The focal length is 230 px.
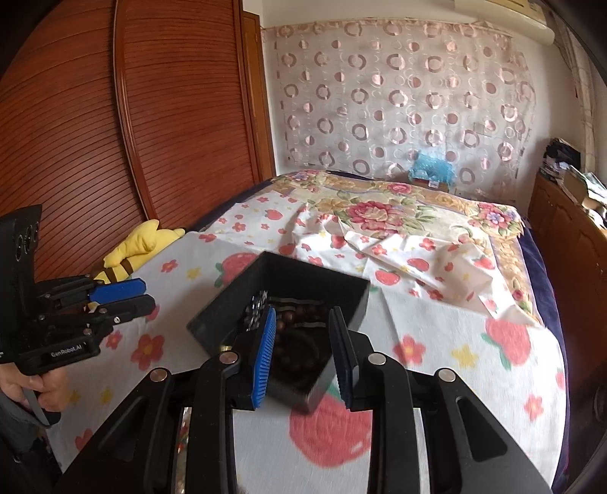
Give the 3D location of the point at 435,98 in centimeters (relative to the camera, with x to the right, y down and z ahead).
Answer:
(102.0, -120.1, 127.0)

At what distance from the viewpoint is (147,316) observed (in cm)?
26.9

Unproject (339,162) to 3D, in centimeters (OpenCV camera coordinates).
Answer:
(33.5, -84.8, 198.7)

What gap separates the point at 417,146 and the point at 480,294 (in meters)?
1.582

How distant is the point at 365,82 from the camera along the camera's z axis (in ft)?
4.741

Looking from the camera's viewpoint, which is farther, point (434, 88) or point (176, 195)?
point (434, 88)

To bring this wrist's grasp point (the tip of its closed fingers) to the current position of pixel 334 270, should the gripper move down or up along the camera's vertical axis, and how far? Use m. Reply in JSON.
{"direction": "up", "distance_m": 0.023}

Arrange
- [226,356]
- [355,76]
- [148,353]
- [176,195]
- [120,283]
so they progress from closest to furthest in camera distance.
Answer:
[226,356], [120,283], [148,353], [176,195], [355,76]

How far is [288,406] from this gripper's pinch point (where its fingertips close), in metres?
0.107

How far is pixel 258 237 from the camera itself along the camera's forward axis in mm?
856

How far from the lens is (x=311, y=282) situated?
246 mm

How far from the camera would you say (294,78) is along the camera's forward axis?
5.437 feet

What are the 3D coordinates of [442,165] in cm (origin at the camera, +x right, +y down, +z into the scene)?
(111.2, -71.6, 151.6)

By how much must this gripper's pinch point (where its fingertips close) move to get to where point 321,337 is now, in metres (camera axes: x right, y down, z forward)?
(0.018, 0.045, 0.095)

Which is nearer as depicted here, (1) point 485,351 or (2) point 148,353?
(1) point 485,351

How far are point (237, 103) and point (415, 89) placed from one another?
1.335 m

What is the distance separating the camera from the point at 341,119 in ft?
5.692

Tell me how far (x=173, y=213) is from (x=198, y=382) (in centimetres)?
100.0

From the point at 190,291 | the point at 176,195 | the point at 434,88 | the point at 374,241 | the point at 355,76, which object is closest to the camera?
the point at 190,291

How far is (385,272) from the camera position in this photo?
2.246 ft

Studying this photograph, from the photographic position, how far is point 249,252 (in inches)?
14.57

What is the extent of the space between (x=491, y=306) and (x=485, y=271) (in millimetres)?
133

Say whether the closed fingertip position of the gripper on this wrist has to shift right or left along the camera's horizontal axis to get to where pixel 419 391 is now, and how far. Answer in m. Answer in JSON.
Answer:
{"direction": "right", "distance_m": 0.040}

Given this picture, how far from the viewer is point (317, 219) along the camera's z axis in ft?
3.067

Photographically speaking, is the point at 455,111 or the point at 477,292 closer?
the point at 477,292

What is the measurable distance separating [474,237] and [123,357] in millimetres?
1147

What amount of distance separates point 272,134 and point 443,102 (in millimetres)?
1613
